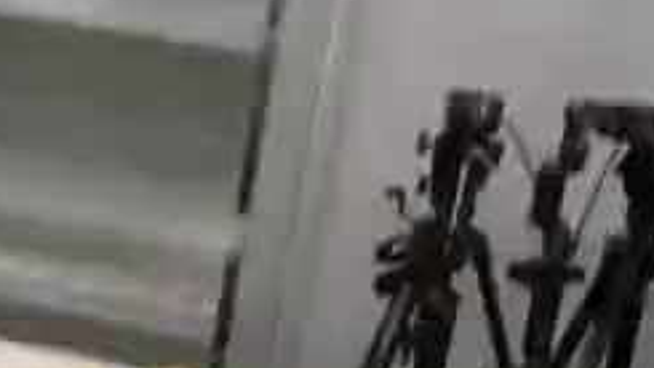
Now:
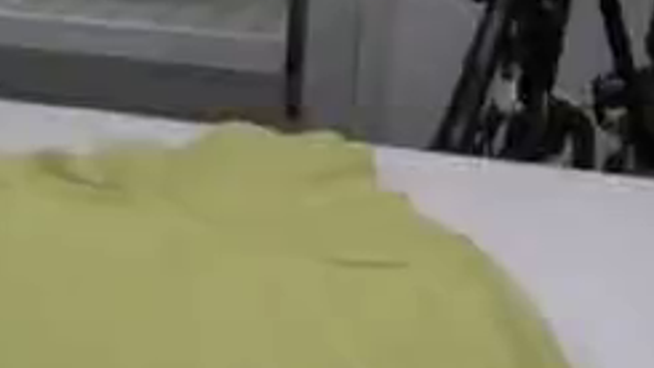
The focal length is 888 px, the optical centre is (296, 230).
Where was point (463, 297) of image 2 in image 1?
out of view
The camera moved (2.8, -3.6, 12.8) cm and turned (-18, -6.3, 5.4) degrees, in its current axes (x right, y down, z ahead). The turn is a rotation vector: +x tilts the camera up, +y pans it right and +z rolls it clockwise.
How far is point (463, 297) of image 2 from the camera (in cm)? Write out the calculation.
Match in image 1: out of view, so can't triangulate
Depth ≈ 36.6 cm
